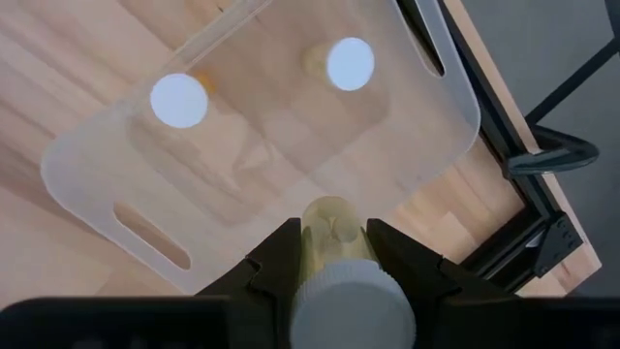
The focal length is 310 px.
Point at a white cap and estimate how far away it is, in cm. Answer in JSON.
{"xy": [352, 308], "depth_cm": 6.1}
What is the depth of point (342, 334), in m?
0.06
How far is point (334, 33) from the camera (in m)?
0.22
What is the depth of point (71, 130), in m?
0.21
